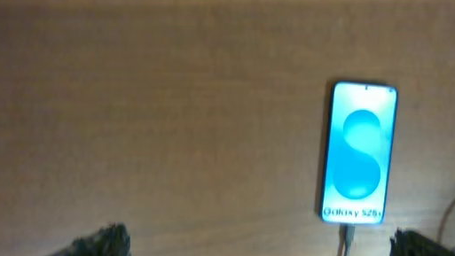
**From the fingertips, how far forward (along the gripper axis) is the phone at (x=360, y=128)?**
22.7 cm

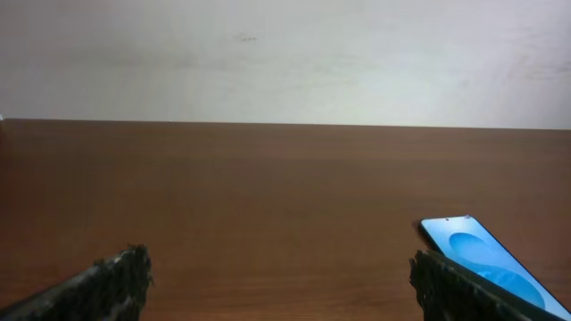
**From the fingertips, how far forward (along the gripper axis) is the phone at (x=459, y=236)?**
19.3 cm

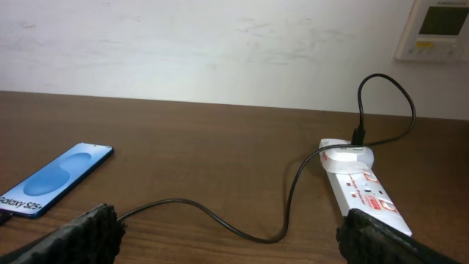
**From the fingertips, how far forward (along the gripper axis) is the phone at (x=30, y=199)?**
17.1 cm

